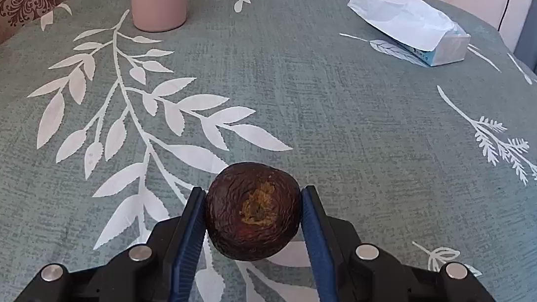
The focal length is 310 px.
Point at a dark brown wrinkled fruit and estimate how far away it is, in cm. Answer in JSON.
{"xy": [252, 211], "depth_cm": 10.9}
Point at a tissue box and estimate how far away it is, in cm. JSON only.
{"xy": [450, 50], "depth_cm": 31.4}
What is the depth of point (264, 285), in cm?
13.1
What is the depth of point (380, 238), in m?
0.155
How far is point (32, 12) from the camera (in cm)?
36.0
